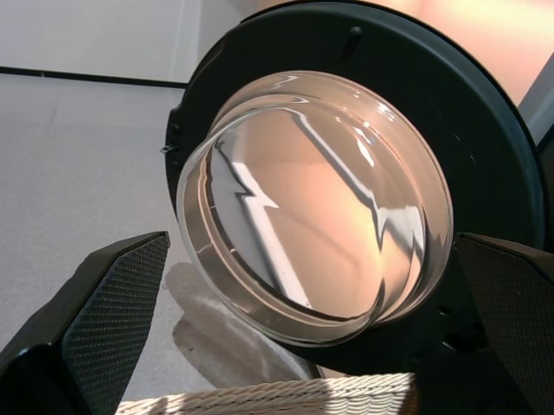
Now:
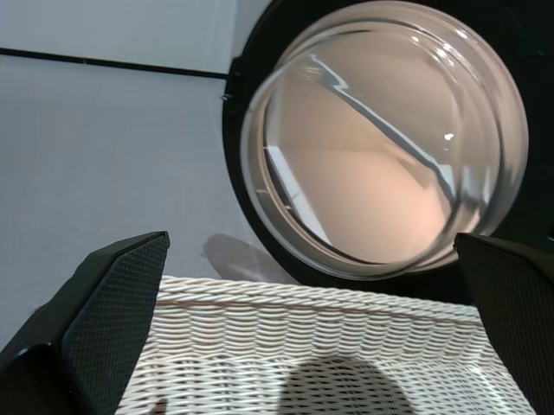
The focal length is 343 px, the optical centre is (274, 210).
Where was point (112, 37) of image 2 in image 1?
[71, 49]
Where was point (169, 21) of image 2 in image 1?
[130, 31]
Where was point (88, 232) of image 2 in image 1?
[44, 269]
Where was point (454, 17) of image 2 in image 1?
[374, 92]
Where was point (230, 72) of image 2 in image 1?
[170, 121]
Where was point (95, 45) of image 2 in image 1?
[53, 58]
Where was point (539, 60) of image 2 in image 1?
[454, 141]
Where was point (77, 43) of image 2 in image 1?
[33, 56]
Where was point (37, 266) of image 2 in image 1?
out of view
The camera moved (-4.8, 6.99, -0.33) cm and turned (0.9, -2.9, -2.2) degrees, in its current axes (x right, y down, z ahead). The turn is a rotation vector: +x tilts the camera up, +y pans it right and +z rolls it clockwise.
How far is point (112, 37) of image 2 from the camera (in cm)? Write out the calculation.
Same point in image 1: (71, 49)
Lens distortion: small
Without the rotation = (71, 49) rotated by (-0.9, 2.9, 2.2) degrees = (101, 53)
Shift in y = 53 - 37 = 16 px
Pixels from centre = 53 - 210 = -157 px
Depth = (focal length × move down - pixels from centre × move ahead) / shift = (343 × 6.99 - (-157) × (-0.33)) / 16 = (2397.57 - 51.81) / 16 = 2345.76 / 16 = 146.6 cm
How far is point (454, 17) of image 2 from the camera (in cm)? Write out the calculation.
Same point in image 1: (374, 92)
Lens distortion: small
Without the rotation = (374, 92) rotated by (-0.9, 2.9, 2.2) degrees = (397, 100)
Shift in y = 100 - 17 = 83 px
Pixels from centre = 100 - 210 = -110 px
Depth = (focal length × move down - pixels from centre × move ahead) / shift = (343 × 6.99 - (-110) × (-0.33)) / 83 = (2397.57 - 36.3) / 83 = 2361.27 / 83 = 28.4 cm
